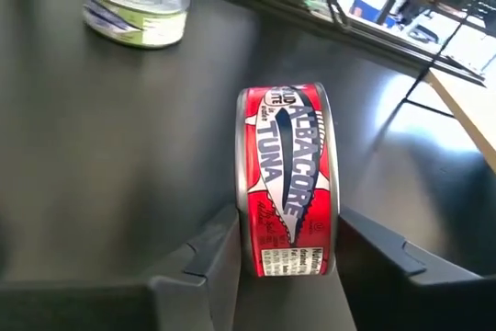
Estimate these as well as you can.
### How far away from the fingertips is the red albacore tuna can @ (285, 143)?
about 2.8 centimetres

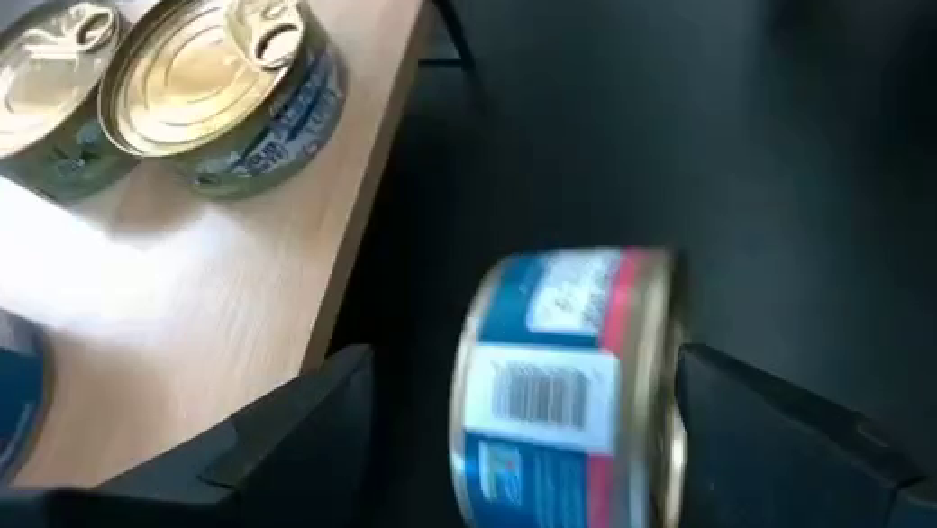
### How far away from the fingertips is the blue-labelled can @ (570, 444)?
about 2.0 centimetres

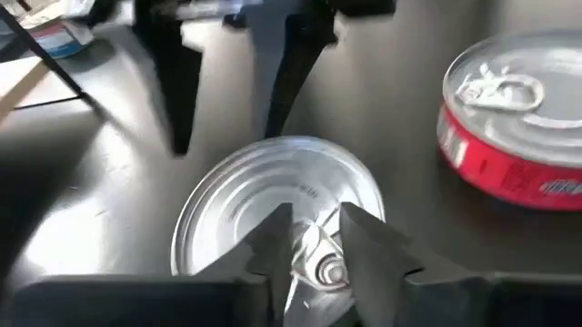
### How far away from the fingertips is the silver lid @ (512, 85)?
about 9.3 centimetres

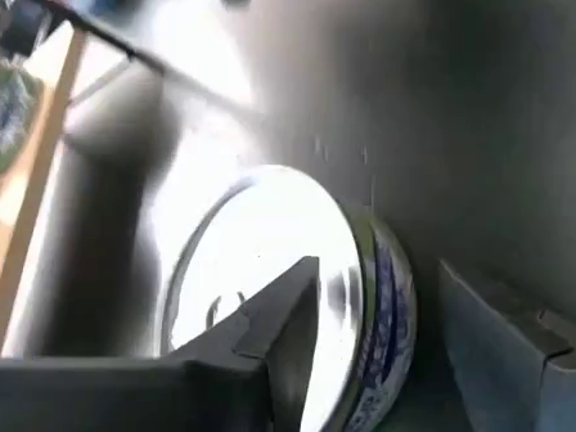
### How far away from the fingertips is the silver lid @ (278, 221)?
about 3.7 centimetres

